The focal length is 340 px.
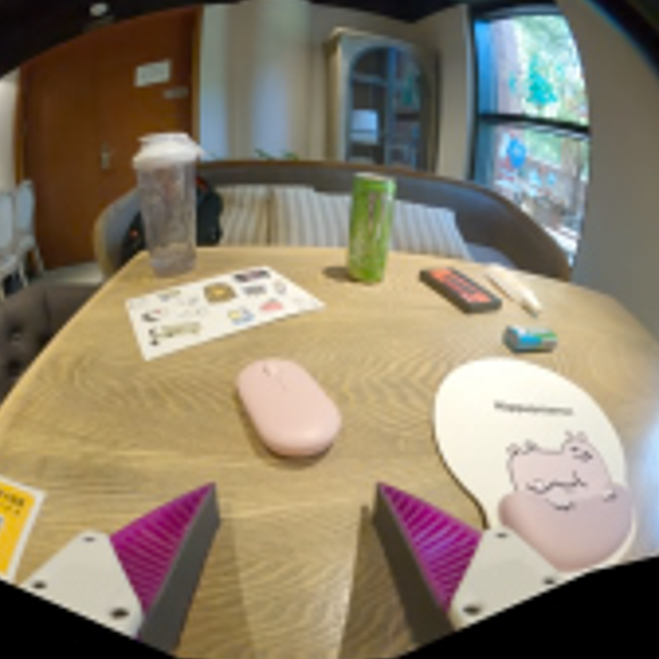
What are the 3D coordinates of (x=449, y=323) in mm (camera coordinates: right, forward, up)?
(148, 407, 9)

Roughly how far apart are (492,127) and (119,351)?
2.55m

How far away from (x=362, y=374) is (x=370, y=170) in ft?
4.43

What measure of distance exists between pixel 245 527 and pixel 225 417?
9.4 centimetres

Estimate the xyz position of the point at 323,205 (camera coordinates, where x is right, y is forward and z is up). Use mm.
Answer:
(-13, 1246, 470)

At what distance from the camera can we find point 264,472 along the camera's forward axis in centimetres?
20.8

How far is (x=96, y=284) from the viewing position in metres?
0.62

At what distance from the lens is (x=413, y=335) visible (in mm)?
373

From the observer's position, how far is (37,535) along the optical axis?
12.5 centimetres

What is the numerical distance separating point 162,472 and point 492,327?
0.40 metres

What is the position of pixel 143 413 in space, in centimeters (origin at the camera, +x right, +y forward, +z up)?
(-14.7, 23.8, -6.5)

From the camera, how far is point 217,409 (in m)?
0.25

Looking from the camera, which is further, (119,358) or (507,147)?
(507,147)

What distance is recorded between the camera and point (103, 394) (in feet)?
0.82

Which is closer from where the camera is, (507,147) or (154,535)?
(154,535)

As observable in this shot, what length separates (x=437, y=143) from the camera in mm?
2340

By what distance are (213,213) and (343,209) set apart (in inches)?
19.98

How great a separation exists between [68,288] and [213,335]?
51.6 centimetres

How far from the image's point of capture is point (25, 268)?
7.221 ft

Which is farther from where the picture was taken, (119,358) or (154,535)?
(119,358)

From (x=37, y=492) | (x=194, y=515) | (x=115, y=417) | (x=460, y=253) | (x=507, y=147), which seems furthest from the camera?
(x=507, y=147)

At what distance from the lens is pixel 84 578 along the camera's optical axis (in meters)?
0.06

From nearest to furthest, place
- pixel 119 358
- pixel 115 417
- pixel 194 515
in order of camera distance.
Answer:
pixel 194 515
pixel 115 417
pixel 119 358
